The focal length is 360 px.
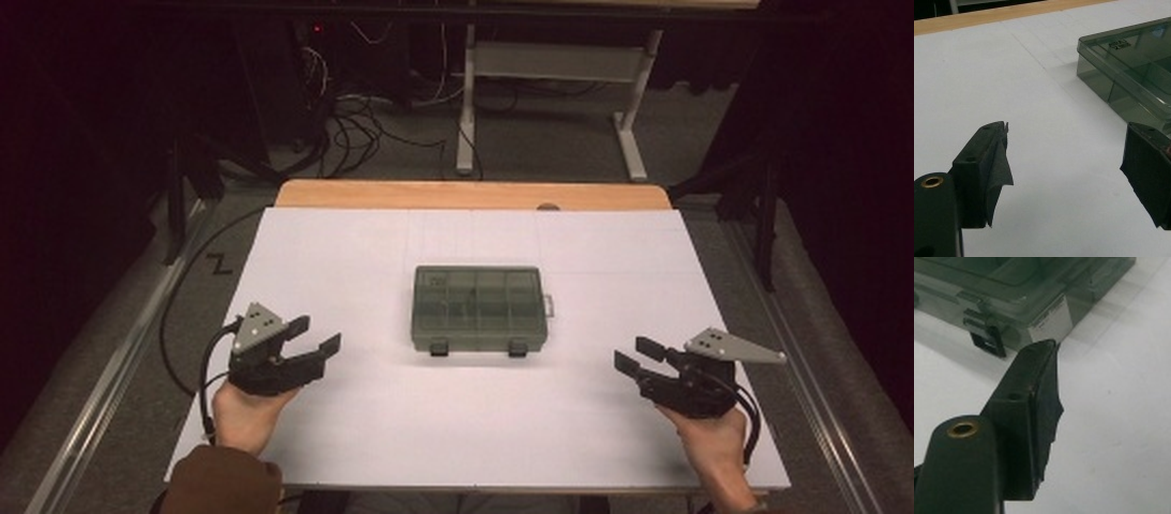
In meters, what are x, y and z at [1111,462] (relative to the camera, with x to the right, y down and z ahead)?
(0.034, 0.038, 0.178)

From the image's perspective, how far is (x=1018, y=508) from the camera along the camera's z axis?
0.177 metres

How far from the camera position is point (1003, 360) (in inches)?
9.63

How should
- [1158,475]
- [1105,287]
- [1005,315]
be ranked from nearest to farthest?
[1158,475]
[1005,315]
[1105,287]

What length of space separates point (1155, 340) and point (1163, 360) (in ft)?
0.058

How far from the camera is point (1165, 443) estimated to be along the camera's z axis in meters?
0.175

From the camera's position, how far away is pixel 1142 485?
16.6 centimetres

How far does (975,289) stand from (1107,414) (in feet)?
0.346

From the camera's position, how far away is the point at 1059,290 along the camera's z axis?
0.214 meters

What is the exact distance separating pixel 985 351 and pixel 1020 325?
0.052 metres

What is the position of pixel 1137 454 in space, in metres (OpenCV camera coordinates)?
(0.047, 0.034, 0.177)

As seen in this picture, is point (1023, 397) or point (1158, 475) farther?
point (1158, 475)

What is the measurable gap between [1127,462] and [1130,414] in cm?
2.8

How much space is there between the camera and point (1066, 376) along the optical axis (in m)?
0.220

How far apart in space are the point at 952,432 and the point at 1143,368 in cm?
15.6

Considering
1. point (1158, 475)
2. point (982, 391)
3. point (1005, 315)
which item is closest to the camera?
point (1158, 475)

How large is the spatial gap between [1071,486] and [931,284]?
16.1 centimetres

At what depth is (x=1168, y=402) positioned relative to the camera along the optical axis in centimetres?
18.9

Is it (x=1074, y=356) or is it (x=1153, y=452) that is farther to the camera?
(x=1074, y=356)

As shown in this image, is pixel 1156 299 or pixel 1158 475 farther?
pixel 1156 299

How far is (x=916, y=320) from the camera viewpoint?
300mm

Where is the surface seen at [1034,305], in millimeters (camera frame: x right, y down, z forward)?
(-4, -46, 206)

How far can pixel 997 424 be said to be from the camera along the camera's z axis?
0.258 ft
